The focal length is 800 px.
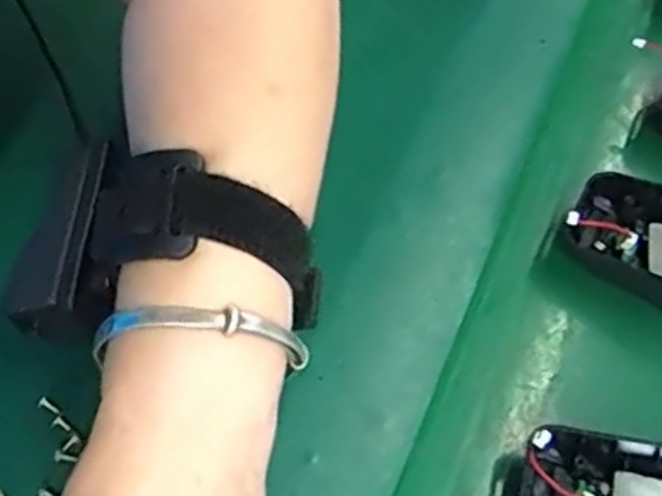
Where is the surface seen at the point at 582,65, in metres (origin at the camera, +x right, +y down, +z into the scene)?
(0.122, -0.090, 0.406)

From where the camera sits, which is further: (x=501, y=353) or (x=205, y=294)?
(x=501, y=353)

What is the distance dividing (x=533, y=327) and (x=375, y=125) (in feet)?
0.367

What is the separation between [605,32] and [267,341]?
274 millimetres

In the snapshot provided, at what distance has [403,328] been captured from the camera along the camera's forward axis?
0.323 metres

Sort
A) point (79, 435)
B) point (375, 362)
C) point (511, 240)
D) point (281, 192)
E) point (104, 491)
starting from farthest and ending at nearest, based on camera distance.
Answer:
point (511, 240)
point (375, 362)
point (79, 435)
point (281, 192)
point (104, 491)

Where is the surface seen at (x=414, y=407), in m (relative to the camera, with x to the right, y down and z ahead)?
(0.031, 0.061, 0.311)

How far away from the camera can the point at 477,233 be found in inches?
13.75

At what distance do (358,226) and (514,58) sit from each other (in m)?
0.131

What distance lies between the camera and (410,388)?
314mm

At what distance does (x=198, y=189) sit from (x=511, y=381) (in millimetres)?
162

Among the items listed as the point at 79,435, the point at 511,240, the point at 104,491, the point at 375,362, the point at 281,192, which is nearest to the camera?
the point at 104,491

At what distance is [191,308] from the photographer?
0.227 m

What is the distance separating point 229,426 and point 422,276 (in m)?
0.131

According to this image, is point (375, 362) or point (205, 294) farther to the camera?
point (375, 362)

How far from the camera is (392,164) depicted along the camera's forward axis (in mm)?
358

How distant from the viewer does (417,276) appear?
0.333 metres

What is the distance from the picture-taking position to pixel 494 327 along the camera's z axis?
33.8 cm

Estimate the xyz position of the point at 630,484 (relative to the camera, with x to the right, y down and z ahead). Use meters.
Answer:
(0.105, 0.084, 0.299)

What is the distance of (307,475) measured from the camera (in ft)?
0.965

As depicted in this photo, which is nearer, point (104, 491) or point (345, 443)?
point (104, 491)

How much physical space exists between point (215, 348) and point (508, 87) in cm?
23.3

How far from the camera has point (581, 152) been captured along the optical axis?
378mm
